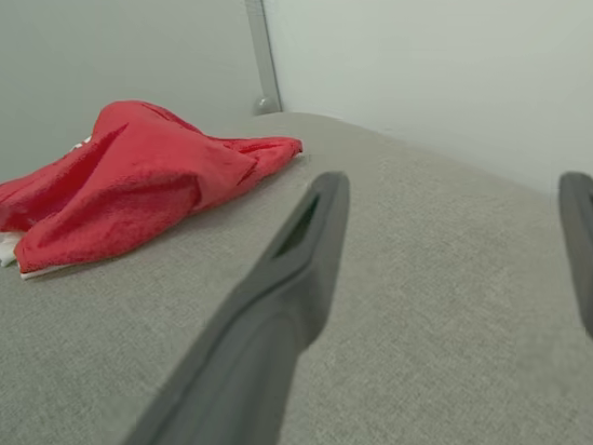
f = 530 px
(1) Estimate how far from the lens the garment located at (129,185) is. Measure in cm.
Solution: 42.3
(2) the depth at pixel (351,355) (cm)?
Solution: 31.5
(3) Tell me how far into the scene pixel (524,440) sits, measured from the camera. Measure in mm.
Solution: 249
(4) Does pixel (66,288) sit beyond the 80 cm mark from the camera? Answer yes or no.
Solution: no
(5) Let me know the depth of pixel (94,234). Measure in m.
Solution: 0.433
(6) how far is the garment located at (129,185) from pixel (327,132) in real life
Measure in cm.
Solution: 25.4
